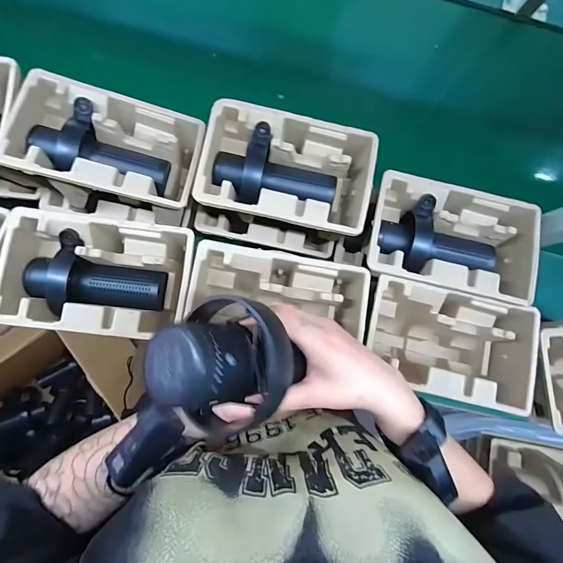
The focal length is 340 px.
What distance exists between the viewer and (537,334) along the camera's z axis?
445 millimetres

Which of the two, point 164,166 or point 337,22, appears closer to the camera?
point 164,166

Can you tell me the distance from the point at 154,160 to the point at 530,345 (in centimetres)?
58.4

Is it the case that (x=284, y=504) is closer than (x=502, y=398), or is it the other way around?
(x=284, y=504)

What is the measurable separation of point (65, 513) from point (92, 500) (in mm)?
22

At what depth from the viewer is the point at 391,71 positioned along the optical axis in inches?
40.24

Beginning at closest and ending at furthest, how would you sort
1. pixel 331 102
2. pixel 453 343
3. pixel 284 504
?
pixel 284 504 → pixel 453 343 → pixel 331 102

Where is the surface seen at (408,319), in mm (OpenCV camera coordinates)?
(198, 60, 523)

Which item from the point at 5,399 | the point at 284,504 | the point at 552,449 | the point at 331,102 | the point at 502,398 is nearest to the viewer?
the point at 284,504

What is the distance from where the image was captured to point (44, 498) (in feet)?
0.990

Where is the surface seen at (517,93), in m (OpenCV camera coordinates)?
(0.672, -0.535, 0.949)

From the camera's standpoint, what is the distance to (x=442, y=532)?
0.223 m

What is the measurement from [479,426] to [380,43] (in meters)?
1.015

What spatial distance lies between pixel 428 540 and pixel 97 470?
0.919ft

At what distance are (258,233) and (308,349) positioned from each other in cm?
30.5

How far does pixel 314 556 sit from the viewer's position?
195 millimetres

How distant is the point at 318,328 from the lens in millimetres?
283

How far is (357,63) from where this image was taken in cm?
100.6

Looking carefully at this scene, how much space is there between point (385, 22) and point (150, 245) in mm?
897

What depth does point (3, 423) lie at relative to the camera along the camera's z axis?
1.162m

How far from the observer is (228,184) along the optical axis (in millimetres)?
438

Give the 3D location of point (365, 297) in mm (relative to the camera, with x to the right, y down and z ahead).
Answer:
(109, 21, 436)

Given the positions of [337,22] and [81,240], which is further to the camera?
[337,22]
